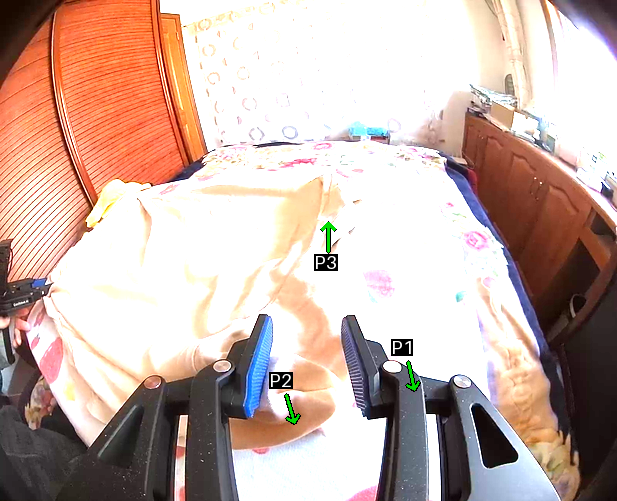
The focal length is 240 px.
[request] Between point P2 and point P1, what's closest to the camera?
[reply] point P1
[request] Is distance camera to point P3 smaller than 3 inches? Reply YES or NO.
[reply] NO.
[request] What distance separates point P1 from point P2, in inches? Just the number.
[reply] 2.8
